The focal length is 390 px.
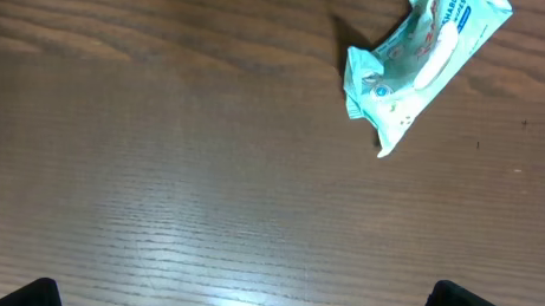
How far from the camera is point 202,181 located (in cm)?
27.4

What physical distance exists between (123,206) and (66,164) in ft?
0.161

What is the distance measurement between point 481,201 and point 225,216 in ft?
0.639

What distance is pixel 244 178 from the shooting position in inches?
10.93

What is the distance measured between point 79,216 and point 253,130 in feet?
0.459

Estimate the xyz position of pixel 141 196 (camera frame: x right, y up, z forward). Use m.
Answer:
(-0.095, -0.032, 0.269)

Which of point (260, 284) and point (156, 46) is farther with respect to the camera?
point (260, 284)

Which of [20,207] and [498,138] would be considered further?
[498,138]

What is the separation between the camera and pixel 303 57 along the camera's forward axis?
274 millimetres

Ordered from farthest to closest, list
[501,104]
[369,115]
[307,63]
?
[501,104]
[307,63]
[369,115]

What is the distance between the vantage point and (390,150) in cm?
27.1

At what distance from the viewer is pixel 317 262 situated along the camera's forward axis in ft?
0.955

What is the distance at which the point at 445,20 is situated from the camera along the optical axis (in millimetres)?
240

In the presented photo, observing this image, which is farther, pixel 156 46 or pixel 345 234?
pixel 345 234

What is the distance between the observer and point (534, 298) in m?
0.317

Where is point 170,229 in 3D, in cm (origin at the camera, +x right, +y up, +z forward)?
(-7.5, -5.6, 27.4)

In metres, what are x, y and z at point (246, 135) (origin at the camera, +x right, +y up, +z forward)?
(-0.019, 0.012, 0.275)

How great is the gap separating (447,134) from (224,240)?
0.182 metres

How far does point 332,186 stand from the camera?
11.28 inches

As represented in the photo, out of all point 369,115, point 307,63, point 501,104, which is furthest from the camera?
point 501,104

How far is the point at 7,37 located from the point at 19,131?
0.210ft

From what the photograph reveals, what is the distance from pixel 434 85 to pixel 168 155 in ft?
0.593

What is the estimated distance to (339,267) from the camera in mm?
294
